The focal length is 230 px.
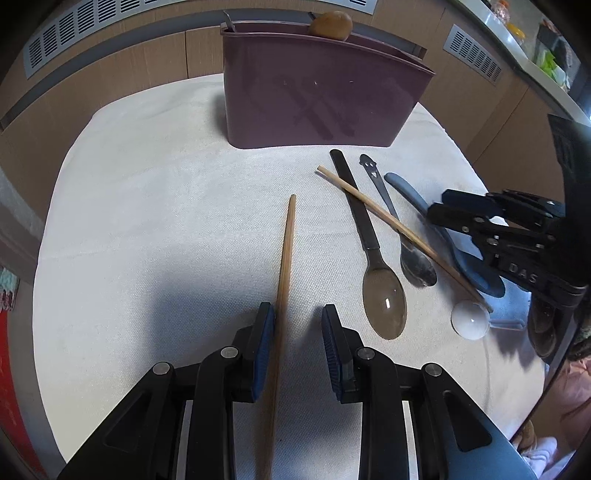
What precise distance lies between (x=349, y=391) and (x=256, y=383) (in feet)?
0.10

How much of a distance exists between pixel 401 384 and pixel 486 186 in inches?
33.28

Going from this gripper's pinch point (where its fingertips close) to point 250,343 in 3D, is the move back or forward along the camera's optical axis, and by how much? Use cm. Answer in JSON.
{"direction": "back", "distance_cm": 5.2}

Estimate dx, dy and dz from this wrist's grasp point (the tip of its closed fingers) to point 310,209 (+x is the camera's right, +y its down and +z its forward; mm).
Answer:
(10, -64, 31)

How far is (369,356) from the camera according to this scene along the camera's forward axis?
7.2 centimetres

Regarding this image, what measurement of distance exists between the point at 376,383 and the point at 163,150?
22.6 centimetres

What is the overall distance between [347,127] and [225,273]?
0.16 m

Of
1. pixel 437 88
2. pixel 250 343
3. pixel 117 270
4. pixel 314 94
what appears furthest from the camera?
pixel 437 88

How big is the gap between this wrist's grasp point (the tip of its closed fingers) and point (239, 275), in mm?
39

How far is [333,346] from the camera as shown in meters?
0.08

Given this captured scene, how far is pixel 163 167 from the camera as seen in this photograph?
0.522ft

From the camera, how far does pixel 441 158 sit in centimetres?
22.8

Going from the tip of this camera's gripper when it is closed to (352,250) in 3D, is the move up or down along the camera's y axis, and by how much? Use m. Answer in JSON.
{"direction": "up", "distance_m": 0.034}

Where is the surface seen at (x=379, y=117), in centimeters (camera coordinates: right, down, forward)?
(7.8, -12.3, 17.7)

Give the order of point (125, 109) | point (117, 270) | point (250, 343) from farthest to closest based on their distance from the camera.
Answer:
point (125, 109), point (117, 270), point (250, 343)

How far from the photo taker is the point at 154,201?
14.4 cm

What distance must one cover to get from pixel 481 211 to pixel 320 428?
20.1cm

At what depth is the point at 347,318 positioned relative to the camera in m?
0.13

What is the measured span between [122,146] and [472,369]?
0.38 metres

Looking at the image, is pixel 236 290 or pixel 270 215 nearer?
pixel 236 290

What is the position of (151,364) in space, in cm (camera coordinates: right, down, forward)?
(-8.3, 6.6, 9.9)

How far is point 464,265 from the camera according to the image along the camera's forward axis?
154 mm

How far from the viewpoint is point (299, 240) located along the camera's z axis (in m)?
0.15

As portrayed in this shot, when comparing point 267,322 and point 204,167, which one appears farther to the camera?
point 204,167

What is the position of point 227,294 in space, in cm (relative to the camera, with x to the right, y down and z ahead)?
(-4.0, 2.6, 12.6)

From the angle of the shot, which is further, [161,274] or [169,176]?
[169,176]

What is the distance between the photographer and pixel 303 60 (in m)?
0.11
